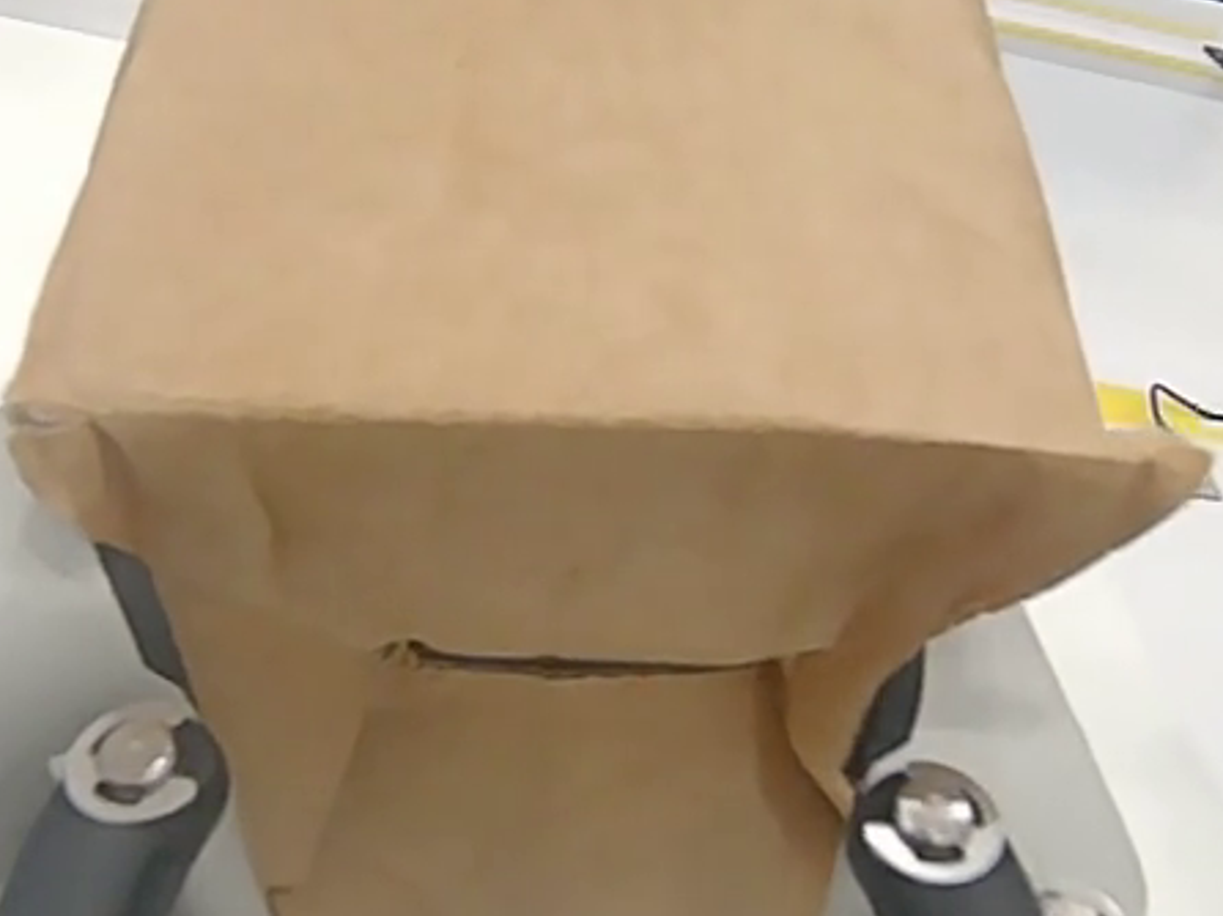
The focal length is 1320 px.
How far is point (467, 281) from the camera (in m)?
0.098
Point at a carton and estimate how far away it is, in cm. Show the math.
Location: (547, 237)
Endpoints: (6, 404), (1098, 404)
Size in pixels = 1098 - 6 = 1092 px
Real size ≈ 7.7 cm
Distance = focal length · real size / size in pixels = 1320 · 7.7 / 1092 = 9.3 cm
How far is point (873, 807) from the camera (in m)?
0.093
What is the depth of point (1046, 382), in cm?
9.5
